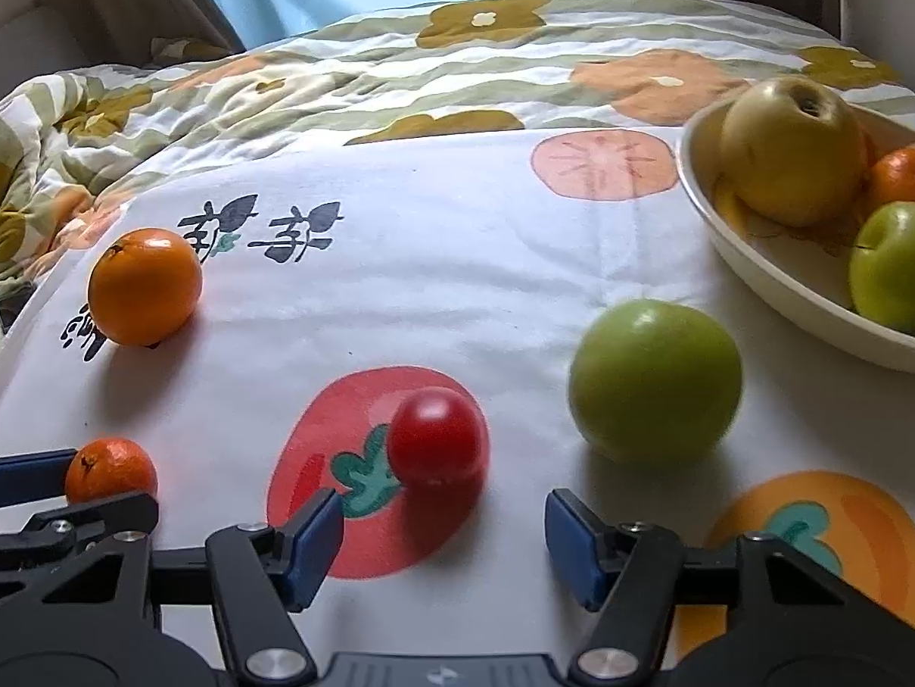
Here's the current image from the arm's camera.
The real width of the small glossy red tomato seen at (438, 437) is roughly 0.032 meters.
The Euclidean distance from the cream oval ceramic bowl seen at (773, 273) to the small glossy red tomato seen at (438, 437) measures 0.128 meters.
